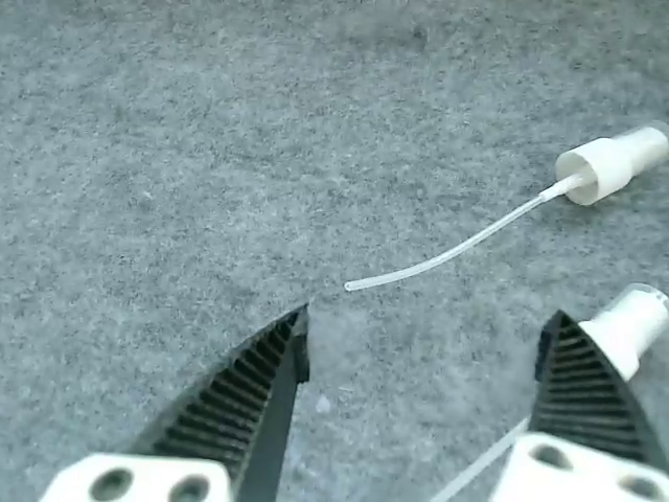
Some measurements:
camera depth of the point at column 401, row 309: 184 mm
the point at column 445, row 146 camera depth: 215 mm
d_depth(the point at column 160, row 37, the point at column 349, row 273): 80 mm
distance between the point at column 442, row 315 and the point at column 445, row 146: 80 mm
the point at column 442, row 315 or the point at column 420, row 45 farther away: the point at column 420, row 45
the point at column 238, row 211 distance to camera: 214 mm
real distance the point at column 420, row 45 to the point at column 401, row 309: 143 mm
